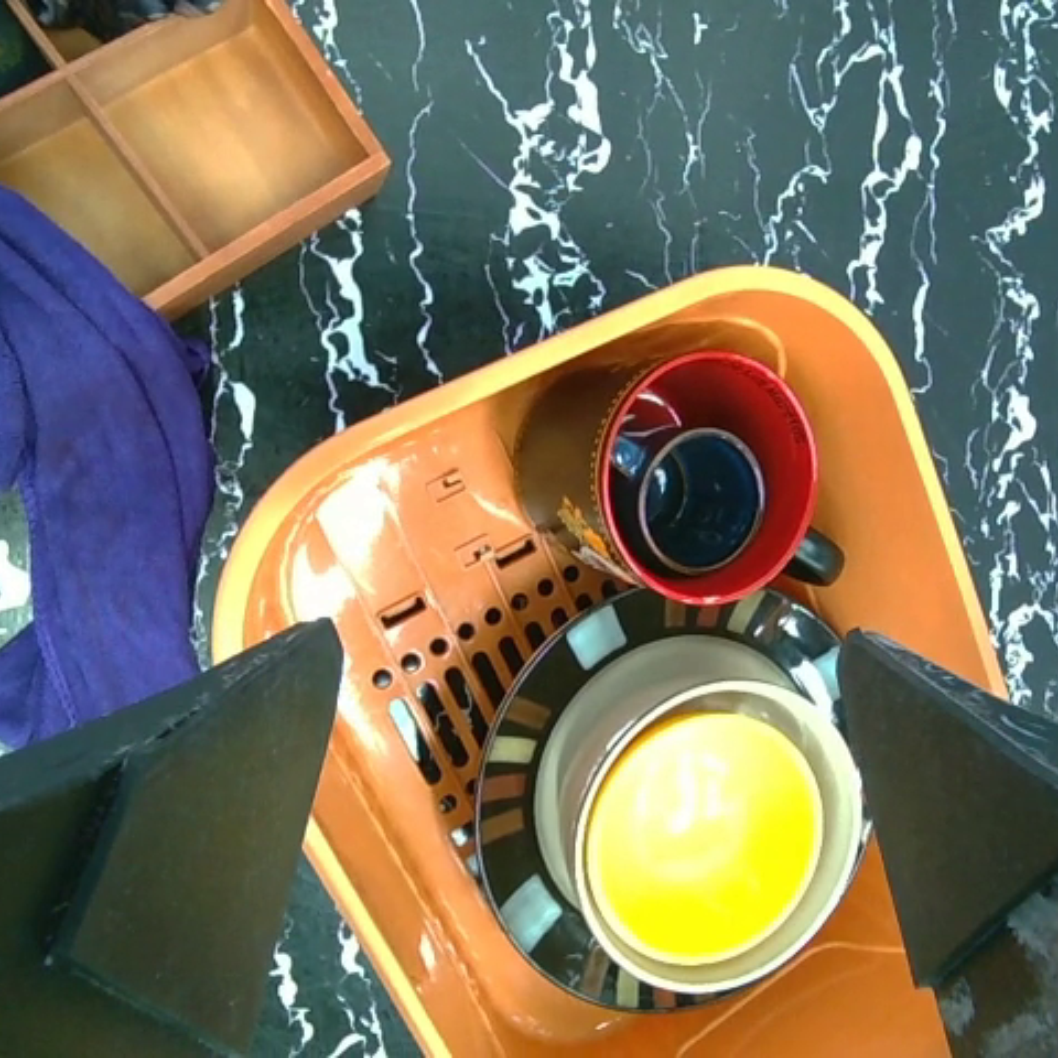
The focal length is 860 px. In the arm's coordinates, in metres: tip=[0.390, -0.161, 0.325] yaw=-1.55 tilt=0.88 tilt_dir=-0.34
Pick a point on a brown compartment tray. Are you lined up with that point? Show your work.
Brown compartment tray: pixel (186, 155)
Going straight down, the gripper lands at: (364, 542)
Gap right in the picture ≈ -0.077 m
Gap up in the picture ≈ 0.177 m
Picture right, in the arm's axes = (cos(yaw), sin(yaw)) = (cos(-1.55), sin(-1.55)) = (0.021, -1.000)
Picture up, in the arm's axes = (-sin(yaw), cos(yaw)) = (1.000, 0.021)
Move = gap right · picture right + gap up · picture up = -0.077 · (0.021, -1.000) + 0.177 · (1.000, 0.021) = (0.175, 0.081) m
New position = tip + move = (0.390, -0.161) + (0.175, 0.081) = (0.565, -0.080) m
Length of the move = √(0.175² + 0.081²) = 0.193 m
Lined up (within 0.02 m)? 0.193 ≥ 0.02, so no
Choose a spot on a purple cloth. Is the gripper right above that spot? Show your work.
Purple cloth: pixel (29, 441)
Going straight down, the gripper lands at: (364, 542)
Gap right in the picture ≈ -0.133 m
Gap up in the picture ≈ 0.044 m
Picture right, in the arm's axes = (cos(yaw), sin(yaw)) = (cos(-1.55), sin(-1.55)) = (0.021, -1.000)
Picture up, in the arm's axes = (-sin(yaw), cos(yaw)) = (1.000, 0.021)
Move = gap right · picture right + gap up · picture up = -0.133 · (0.021, -1.000) + 0.044 · (1.000, 0.021) = (0.041, 0.134) m
New position = tip + move = (0.390, -0.161) + (0.041, 0.134) = (0.431, -0.027) m
Length of the move = √(0.041² + 0.134²) = 0.140 m
Lined up (within 0.02 m)? 0.140 ≥ 0.02, so no
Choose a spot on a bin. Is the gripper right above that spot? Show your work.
Bin: pixel (889, 422)
Going straight down, the gripper lands at: (364, 542)
Gap right in the picture ≈ 0.189 m
Gap up in the picture ≈ 0.057 m
Picture right, in the arm's axes = (cos(yaw), sin(yaw)) = (cos(-1.55), sin(-1.55)) = (0.021, -1.000)
Picture up, in the arm's axes = (-sin(yaw), cos(yaw)) = (1.000, 0.021)
Move = gap right · picture right + gap up · picture up = 0.189 · (0.021, -1.000) + 0.057 · (1.000, 0.021) = (0.061, -0.188) m
New position = tip + move = (0.390, -0.161) + (0.061, -0.188) = (0.451, -0.349) m
Length of the move = √(0.061² + (-0.188)²) = 0.198 m
Lined up (within 0.02 m)? 0.198 ≥ 0.02, so no
